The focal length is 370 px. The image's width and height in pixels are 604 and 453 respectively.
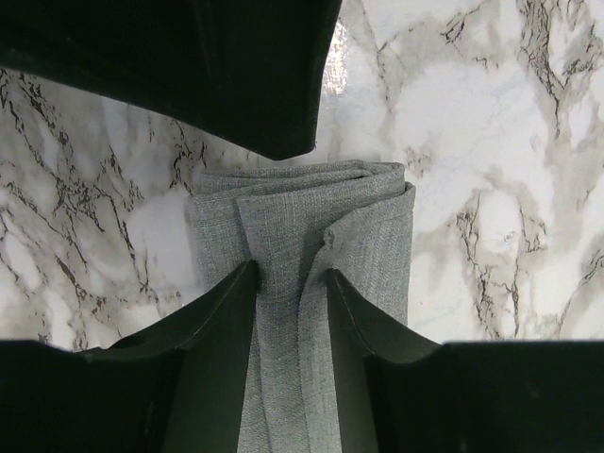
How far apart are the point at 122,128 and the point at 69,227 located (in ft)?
0.152

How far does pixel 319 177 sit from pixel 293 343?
0.072 meters

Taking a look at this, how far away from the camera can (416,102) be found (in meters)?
0.171

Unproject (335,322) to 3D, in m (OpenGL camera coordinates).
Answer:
(0.009, -0.027, -0.107)

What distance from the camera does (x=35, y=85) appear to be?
0.451 ft

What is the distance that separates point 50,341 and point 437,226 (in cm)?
18.7

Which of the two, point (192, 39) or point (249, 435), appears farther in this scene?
point (249, 435)

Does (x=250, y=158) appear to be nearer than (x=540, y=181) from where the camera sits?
Yes

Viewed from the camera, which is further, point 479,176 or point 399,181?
point 479,176

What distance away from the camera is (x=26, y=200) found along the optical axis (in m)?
0.145

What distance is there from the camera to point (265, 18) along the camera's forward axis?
68mm

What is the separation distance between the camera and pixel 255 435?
176mm

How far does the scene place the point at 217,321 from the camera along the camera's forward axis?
9.0cm

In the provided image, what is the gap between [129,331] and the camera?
0.165 metres

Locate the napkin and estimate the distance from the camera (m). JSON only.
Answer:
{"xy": [363, 217], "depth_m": 0.146}

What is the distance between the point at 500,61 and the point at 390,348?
167 mm

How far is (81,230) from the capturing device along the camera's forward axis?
0.152 metres

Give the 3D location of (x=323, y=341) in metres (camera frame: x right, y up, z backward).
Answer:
(0.008, -0.049, -0.165)
